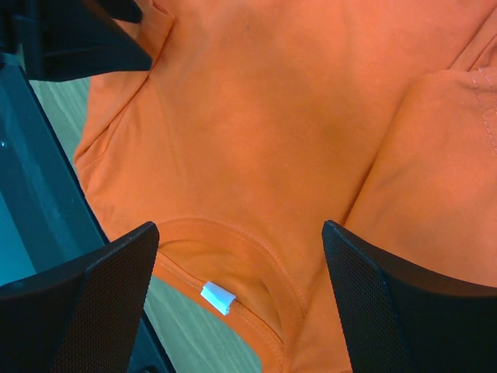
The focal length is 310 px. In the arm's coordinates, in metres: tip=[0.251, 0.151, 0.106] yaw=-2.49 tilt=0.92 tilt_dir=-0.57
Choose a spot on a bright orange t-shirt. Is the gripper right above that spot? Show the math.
Bright orange t-shirt: at (280, 116)
Spot straight below the gripper: (293, 210)
Gap right in the image: about -0.009 m
Gap up in the image: about 0.071 m
Image right, in the arm's axes = (cos(yaw), sin(yaw)) = (cos(-2.49), sin(-2.49)) = (-0.795, -0.606)
Image up, in the arm's axes = (-sin(yaw), cos(yaw)) = (0.606, -0.795)
Move = gap right * image right + gap up * image up = -0.009 * (-0.795, -0.606) + 0.071 * (0.606, -0.795) = (0.050, -0.051) m
Target = tip + move = (0.251, 0.151) + (0.050, -0.051) = (0.301, 0.100) m
Distance to move = sqrt(0.050^2 + (-0.051)^2) = 0.071 m
Lined up (within 0.02 m)? 0.071 >= 0.02, so no
